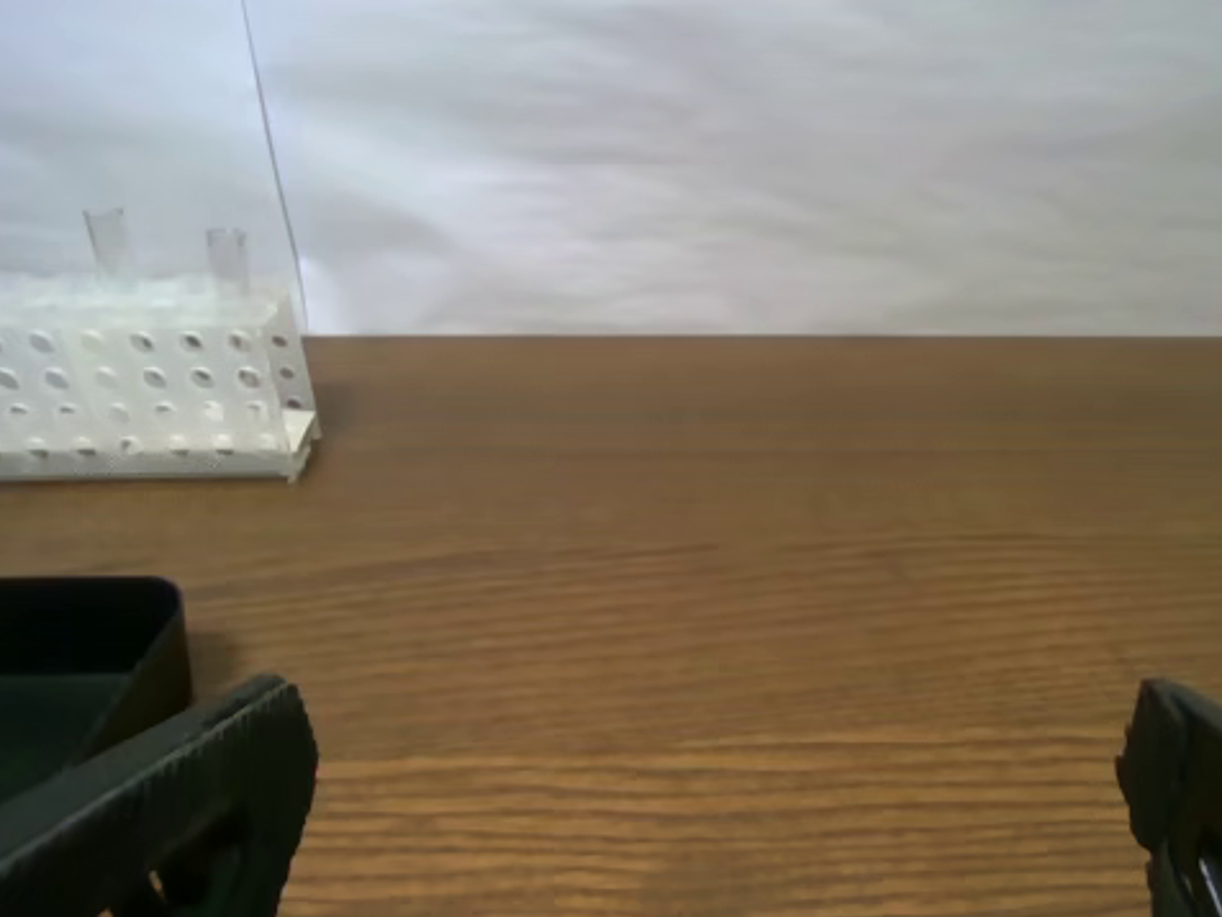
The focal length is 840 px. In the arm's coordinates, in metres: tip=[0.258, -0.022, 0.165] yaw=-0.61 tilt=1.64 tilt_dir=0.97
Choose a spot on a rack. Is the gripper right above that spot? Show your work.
Rack: pixel (103, 386)
Going straight down, the gripper lands: below the picture
Gap right in the picture: about -0.318 m
Gap up in the picture: about 0.284 m
Picture right, in the arm's axes = (cos(yaw), sin(yaw)) = (cos(-0.61), sin(-0.61)) = (0.820, -0.573)
Picture up, in the arm's axes = (-sin(yaw), cos(yaw)) = (0.573, 0.820)
Move = gap right * picture right + gap up * picture up = -0.318 * (0.820, -0.573) + 0.284 * (0.573, 0.820) = (-0.098, 0.415) m
Target = tip + move = (0.258, -0.022) + (-0.098, 0.415) = (0.160, 0.393) m
Length of the move = sqrt((-0.098)^2 + 0.415^2) = 0.426 m
Lined up (within 0.02 m)? 0.426 >= 0.02, so no
